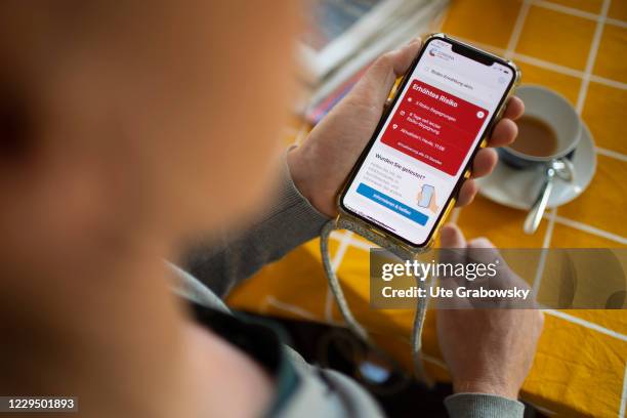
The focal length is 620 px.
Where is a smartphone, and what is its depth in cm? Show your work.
Location: (428, 140)
Endpoints: (375, 231), (479, 50)
Apparent size = √((479 − 375)² + (231 − 50)²) = 209 px
True size ≈ 13.4 cm
Distance = focal length × true size ÷ apparent size = 620 × 13.4 ÷ 209 = 39.8 cm
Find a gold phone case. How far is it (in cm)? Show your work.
Location: (466, 174)
Endpoints: (378, 242), (491, 53)
Apparent size = √((491 − 378)² + (242 − 53)²) = 220 px
True size ≈ 13.9 cm
Distance = focal length × true size ÷ apparent size = 620 × 13.9 ÷ 220 = 39.2 cm
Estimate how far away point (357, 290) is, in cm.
40.4
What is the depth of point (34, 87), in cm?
17.3
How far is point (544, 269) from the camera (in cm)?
39.4
